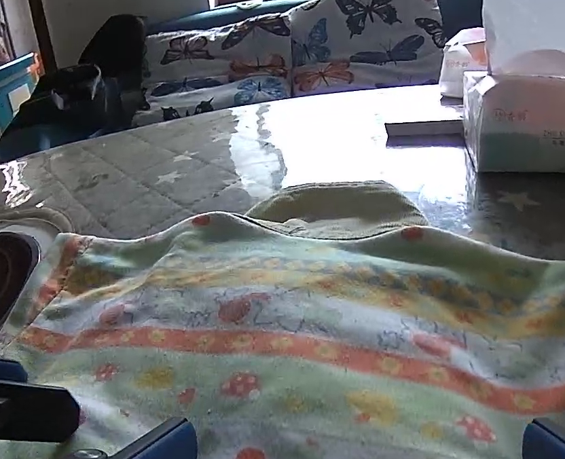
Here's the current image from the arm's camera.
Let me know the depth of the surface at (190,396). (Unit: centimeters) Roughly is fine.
I'd say 17 cm.

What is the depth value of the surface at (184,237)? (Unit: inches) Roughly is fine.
Roughly 10 in from the viewpoint.

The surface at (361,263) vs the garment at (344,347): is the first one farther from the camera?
Yes

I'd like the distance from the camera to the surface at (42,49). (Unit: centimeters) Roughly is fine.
Around 214 cm.

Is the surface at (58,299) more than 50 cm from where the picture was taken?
No

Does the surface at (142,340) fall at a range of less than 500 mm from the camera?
Yes

